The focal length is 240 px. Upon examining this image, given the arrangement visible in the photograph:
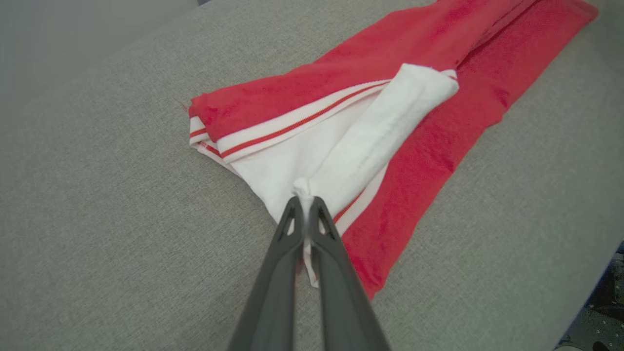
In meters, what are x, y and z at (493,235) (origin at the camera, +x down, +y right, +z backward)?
(0.035, 0.134, -0.173)

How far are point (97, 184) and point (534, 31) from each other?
423 mm

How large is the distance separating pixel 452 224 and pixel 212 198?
0.581 ft

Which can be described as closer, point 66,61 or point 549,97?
point 549,97

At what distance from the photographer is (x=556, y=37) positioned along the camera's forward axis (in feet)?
0.736

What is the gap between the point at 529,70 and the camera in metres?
0.213

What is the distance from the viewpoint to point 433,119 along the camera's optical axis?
0.187 m

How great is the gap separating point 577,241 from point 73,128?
437 mm

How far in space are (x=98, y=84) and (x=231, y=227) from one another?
0.220 metres

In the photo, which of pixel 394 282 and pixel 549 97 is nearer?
pixel 394 282

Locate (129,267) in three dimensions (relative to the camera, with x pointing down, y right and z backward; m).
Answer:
(0.055, -0.125, -0.159)

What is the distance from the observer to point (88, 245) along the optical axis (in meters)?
0.165

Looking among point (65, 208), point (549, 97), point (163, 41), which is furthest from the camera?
point (163, 41)

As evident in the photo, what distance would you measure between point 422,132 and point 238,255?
164 millimetres

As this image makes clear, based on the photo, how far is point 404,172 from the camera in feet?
0.578

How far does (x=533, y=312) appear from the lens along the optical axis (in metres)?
0.160

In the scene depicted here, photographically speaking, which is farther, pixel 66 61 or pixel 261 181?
pixel 66 61

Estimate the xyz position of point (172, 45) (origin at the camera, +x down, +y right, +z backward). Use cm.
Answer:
(-15.1, -14.8, -24.5)

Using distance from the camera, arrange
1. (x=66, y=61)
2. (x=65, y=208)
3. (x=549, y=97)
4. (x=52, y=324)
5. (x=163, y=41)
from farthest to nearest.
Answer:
(x=66, y=61) → (x=163, y=41) → (x=549, y=97) → (x=65, y=208) → (x=52, y=324)

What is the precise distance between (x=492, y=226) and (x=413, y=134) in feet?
0.298

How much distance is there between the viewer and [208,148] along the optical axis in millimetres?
177

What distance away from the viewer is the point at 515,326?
157 millimetres

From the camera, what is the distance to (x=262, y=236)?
0.536 feet
